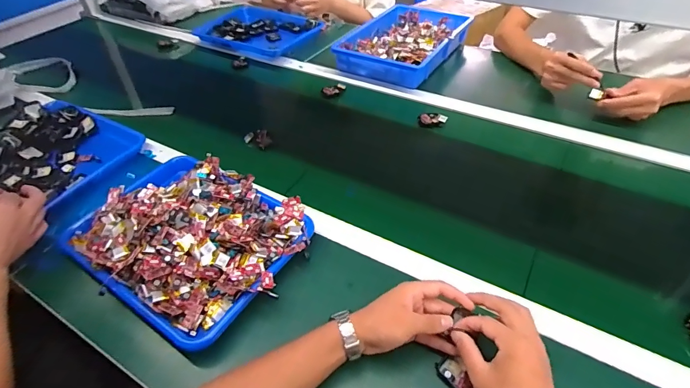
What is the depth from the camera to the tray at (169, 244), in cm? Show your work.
Edge pixels: (247, 175), (131, 310)
Real span parallel to the image plane ≈ 26.8 cm
Apparent span = sqrt((247 - 131)^2 + (310 - 175)^2) = 178 px
Focal length ≈ 400 px
Distance from the camera = focal length * real span / apparent span = 400 * 26.8 / 178 = 60.2 cm
